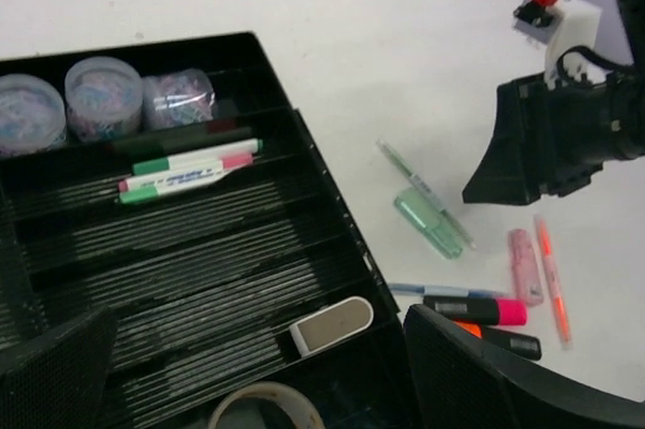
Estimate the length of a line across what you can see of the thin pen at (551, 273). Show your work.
Physical span ≈ 14.7 cm
Edge pixels: (538, 215), (567, 345)
Span in pixels = √((567 − 538)² + (345 − 215)²) = 133 px
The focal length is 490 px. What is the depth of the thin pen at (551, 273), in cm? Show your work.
Distance = focal length × physical span / span in pixels = 490 × 14.7 / 133 = 54.2 cm
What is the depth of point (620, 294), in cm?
53.7
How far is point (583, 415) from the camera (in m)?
0.066
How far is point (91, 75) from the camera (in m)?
0.387
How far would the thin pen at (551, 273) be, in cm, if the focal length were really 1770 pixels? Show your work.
Distance = focal length × physical span / span in pixels = 1770 × 14.7 / 133 = 195.6 cm
